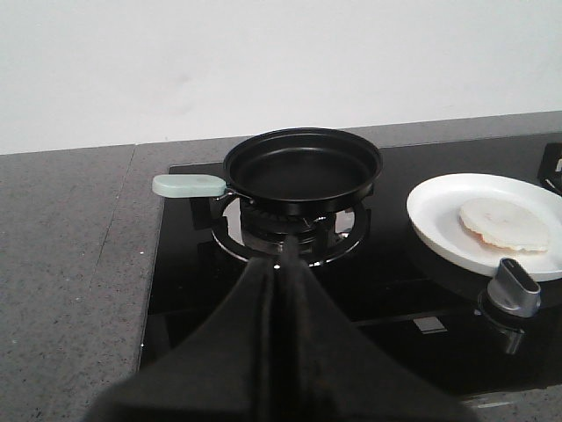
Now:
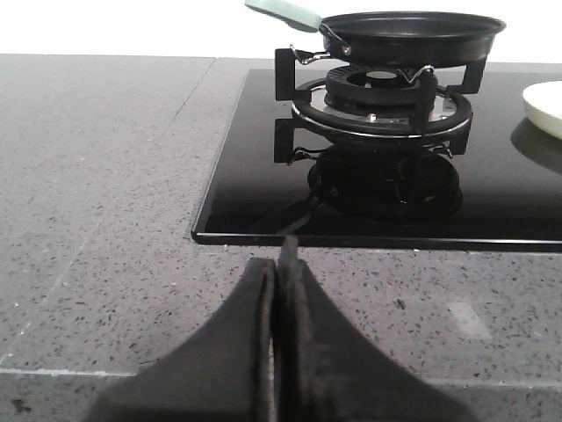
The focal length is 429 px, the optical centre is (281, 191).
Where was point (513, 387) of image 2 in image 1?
out of view
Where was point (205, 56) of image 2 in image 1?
[124, 145]
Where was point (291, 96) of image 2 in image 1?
[209, 224]
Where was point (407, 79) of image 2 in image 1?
[306, 223]
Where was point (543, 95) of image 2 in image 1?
[425, 193]
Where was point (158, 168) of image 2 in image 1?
[89, 343]
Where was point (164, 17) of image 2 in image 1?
[77, 114]
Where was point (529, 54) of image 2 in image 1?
[420, 115]
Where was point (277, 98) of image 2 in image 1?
[196, 228]
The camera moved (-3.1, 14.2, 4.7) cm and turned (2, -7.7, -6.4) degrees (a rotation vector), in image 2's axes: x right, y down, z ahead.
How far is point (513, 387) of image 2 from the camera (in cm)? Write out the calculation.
Same point in image 1: out of view, so can't triangulate
Depth ≈ 16.6 cm
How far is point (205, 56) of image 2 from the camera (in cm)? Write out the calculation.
Same point in image 1: (124, 145)
Lens distortion: small
Corrected for the turn = (124, 145) rotated by (-2, 7.7, 6.4) degrees = (192, 148)
Disparity in y = 148 - 56 = 92 px
Pixels from centre = 148 - 191 = -43 px
Depth = (focal length × move down - pixels from centre × move ahead) / disparity = (429 × 14.2 - (-43) × 4.7) / 92 = (6091.8 - (-202.1)) / 92 = 6293.9 / 92 = 68.4 cm
